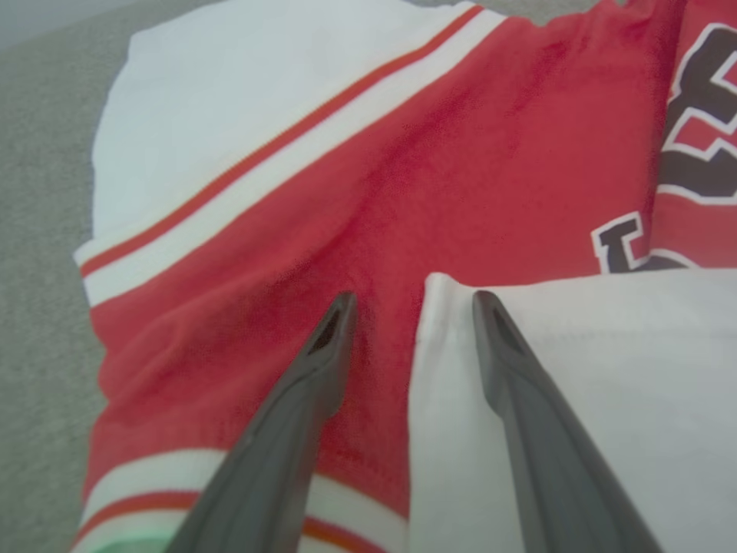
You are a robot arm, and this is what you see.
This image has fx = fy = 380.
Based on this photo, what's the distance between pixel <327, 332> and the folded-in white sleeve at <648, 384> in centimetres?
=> about 8.6 cm
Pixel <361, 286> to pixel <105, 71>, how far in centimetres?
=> about 15.1 cm
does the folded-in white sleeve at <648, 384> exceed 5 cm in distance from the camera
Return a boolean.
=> true
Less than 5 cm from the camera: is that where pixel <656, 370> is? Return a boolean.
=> false
